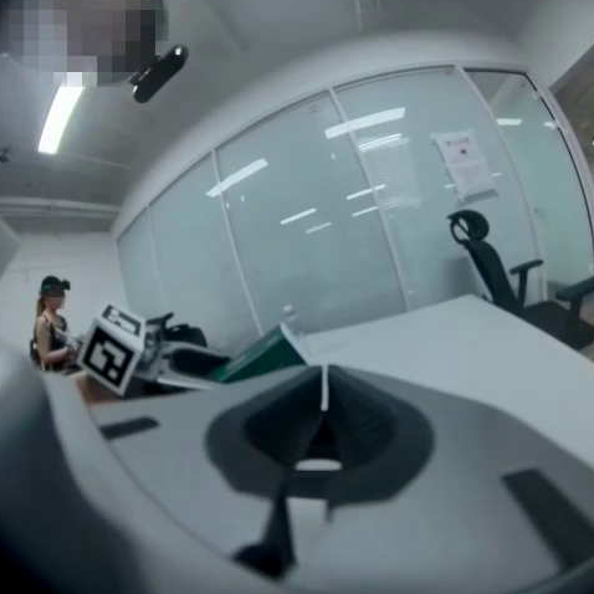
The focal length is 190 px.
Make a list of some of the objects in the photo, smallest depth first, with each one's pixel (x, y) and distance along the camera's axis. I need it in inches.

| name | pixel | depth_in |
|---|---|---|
| green box | [275, 349] | 8.9 |
| clear plastic bottle | [292, 321] | 27.5 |
| white paper sign | [464, 160] | 36.8 |

